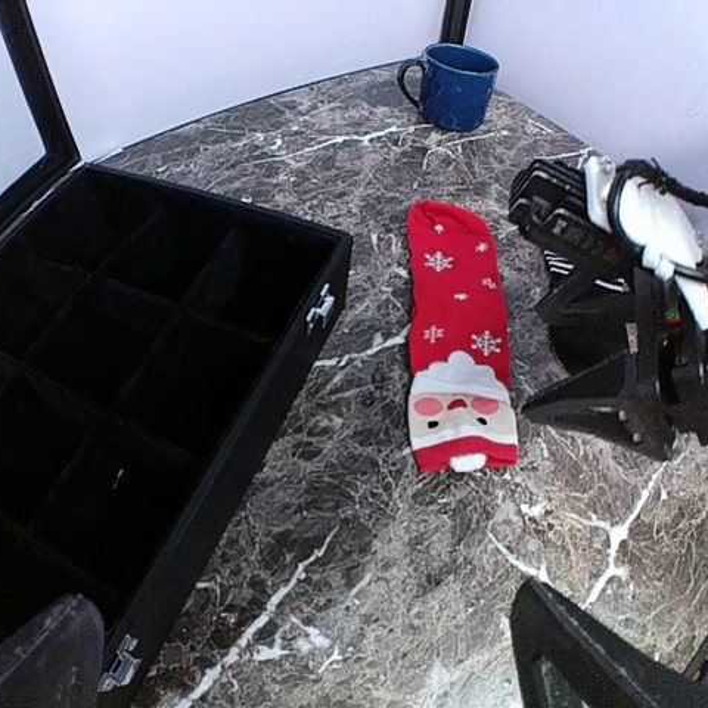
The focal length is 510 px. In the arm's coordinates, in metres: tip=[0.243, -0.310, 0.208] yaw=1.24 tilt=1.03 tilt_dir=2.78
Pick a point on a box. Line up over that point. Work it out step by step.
Box: at (250, 443)
Going straight down, the gripper lands at: (294, 653)
Offset right in the image ≈ -0.023 m
Offset up in the image ≈ 0.110 m
Image right, in the arm's axes = (cos(yaw), sin(yaw)) = (cos(1.24), sin(1.24)) = (0.325, 0.946)
Image up, in the arm's axes = (-sin(yaw), cos(yaw)) = (-0.946, 0.325)
Move = offset right × image right + offset up × image up = -0.023 × (0.325, 0.946) + 0.110 × (-0.946, 0.325) = (-0.112, 0.014) m
Target = tip + move = (0.243, -0.310) + (-0.112, 0.014) = (0.131, -0.296) m
Distance to move = √((-0.112)² + 0.014²) = 0.113 m
Lined up before moving (within 0.02 m)? 0.113 ≥ 0.02, so no
